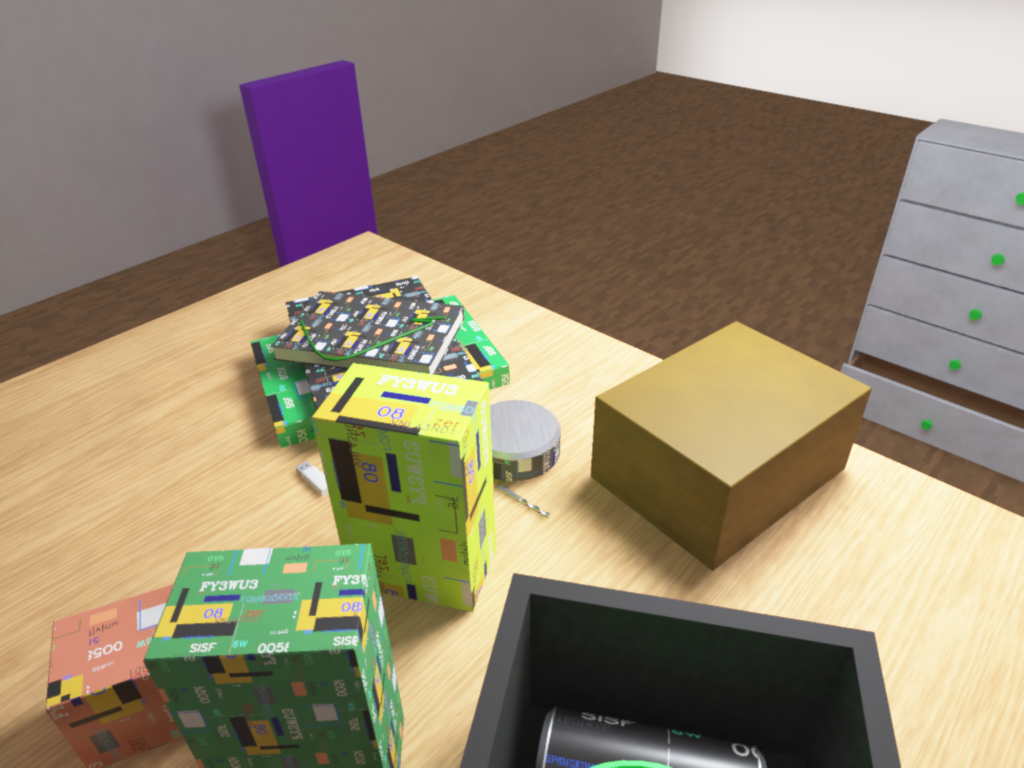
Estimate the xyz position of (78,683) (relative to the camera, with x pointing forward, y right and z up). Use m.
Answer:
(0.437, -0.255, -0.176)

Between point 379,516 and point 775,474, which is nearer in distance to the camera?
point 379,516

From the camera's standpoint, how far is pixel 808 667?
0.41 metres

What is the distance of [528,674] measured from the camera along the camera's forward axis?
0.46 m

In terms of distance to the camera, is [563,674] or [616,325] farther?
[616,325]

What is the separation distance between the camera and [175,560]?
0.60 meters

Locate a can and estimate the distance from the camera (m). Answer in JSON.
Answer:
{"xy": [523, 440], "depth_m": 0.664}

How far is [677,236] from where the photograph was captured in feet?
10.04

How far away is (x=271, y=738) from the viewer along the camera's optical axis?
0.38 metres

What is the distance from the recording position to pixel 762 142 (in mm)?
3969

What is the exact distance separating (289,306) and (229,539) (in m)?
0.32

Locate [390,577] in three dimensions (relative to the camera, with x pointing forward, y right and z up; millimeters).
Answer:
(560, -92, -146)

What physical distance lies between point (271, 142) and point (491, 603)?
7.314ft

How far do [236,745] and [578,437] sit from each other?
417 mm

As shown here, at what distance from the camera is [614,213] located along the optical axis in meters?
3.26

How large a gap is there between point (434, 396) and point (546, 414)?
0.22m

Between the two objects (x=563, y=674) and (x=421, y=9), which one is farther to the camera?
(x=421, y=9)

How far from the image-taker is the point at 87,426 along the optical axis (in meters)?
0.75
